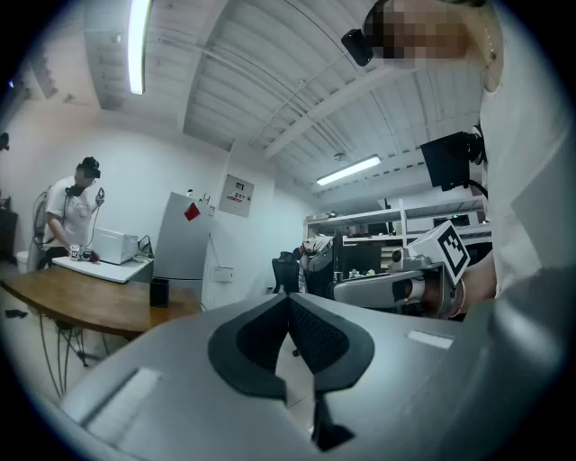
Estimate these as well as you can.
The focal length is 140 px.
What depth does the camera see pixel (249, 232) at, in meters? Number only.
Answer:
2.10
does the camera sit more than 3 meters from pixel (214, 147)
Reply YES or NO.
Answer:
NO
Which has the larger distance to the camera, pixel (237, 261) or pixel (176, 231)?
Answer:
pixel (237, 261)
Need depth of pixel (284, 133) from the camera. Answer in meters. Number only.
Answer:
1.88
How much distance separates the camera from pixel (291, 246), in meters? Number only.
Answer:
2.89
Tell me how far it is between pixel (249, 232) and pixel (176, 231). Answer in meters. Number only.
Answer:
1.09
